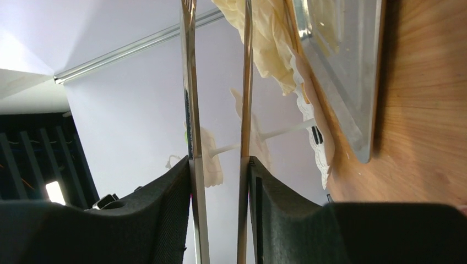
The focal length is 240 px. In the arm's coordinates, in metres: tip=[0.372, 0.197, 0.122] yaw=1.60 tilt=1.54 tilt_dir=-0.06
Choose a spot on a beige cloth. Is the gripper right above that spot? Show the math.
Beige cloth: at (271, 36)
Spot straight below the gripper: (419, 118)
Gap right in the picture ≈ 0.112 m (measured parallel to the ground, though from here the point appears left of the landing spot)
Gap up in the picture ≈ -0.402 m (measured parallel to the ground, though from here the point appears above the landing spot)
Picture right, in the arm's axes = (cos(yaw), sin(yaw)) = (cos(1.60), sin(1.60)) = (-0.029, 1.000)
Picture up, in the arm's axes = (-sin(yaw), cos(yaw)) = (-1.000, -0.029)
Move = gap right × picture right + gap up × picture up = 0.112 × (-0.029, 1.000) + (-0.402) × (-1.000, -0.029) = (0.399, 0.124) m
Goal = tip + move = (0.372, 0.197) + (0.399, 0.124) = (0.771, 0.321) m
Length of the move = √(0.399² + 0.124²) = 0.418 m
Lined up (within 0.02 m)? 0.418 ≥ 0.02, so no
